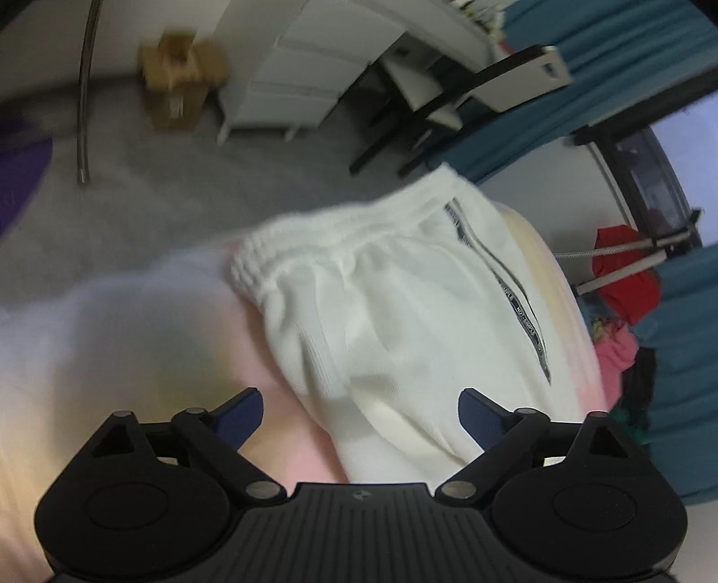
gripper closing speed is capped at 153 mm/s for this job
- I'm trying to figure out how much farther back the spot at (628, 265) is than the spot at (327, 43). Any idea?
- The gap is 26.8 cm.
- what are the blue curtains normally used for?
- covering a window to block light and give privacy
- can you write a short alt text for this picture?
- a robot gripper hovers over a piece of pale clothing lying on a bed in a bedroom.
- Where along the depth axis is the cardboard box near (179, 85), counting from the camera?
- Maybe 73.6 cm.
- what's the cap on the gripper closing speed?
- 153 mm/s
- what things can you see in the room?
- a pale garment, bed, chair, white drawers, cardboard box, curtains and hanging clothes
